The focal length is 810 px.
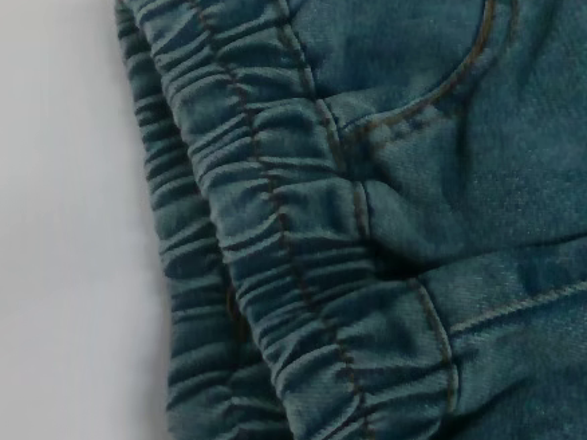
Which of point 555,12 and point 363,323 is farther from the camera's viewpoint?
point 555,12

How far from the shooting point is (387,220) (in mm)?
232

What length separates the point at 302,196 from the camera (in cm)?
23.0

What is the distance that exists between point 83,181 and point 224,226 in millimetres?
51

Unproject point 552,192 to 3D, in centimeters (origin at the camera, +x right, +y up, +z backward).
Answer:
(7.6, 0.8, -24.0)

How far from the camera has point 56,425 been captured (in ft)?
0.756

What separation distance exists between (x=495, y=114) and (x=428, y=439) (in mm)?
100

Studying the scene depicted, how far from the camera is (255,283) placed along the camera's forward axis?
225mm

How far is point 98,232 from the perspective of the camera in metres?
0.244

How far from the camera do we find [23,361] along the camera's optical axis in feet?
0.770

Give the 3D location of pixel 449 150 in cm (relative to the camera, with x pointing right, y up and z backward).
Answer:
(4.7, 2.1, -24.6)

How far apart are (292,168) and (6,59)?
3.91 inches

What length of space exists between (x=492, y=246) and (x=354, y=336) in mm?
52

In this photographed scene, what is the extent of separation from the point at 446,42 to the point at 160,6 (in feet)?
0.298

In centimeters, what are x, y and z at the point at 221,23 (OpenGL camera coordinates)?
(-2.2, 6.0, -24.6)

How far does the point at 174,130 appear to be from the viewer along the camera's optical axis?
0.814ft

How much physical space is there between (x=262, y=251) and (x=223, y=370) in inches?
1.36

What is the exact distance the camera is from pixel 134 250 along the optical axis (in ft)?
0.798

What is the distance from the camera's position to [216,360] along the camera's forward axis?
0.749ft
